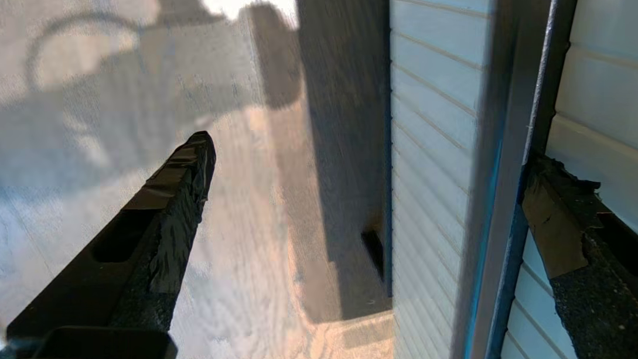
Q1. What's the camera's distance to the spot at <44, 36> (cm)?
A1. 32.6 centimeters

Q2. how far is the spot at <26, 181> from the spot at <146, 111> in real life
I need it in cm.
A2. 14.7 centimeters

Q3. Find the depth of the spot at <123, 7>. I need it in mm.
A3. 322 millimeters

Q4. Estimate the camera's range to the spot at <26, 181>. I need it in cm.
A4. 38.6 centimeters

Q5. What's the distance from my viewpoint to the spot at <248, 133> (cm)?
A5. 39.2 centimeters

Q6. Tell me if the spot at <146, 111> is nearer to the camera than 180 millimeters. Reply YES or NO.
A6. NO

